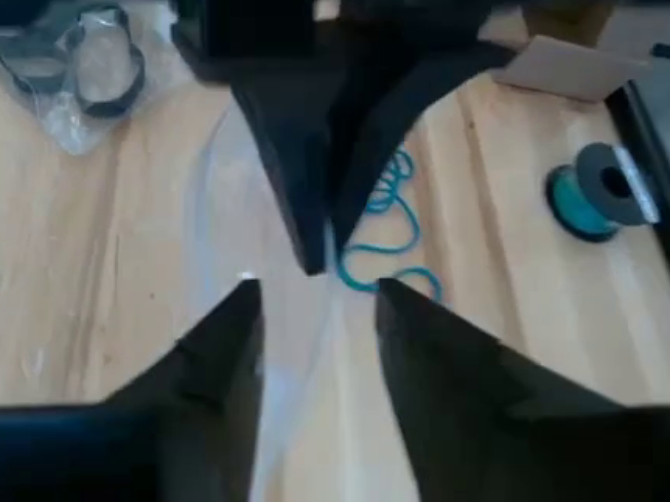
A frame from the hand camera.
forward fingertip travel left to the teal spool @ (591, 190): 24.8 centimeters.
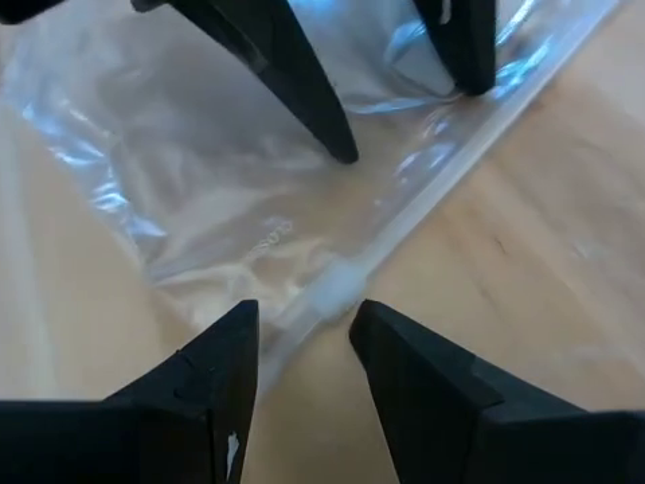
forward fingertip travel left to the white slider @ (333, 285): 0.9 centimeters.
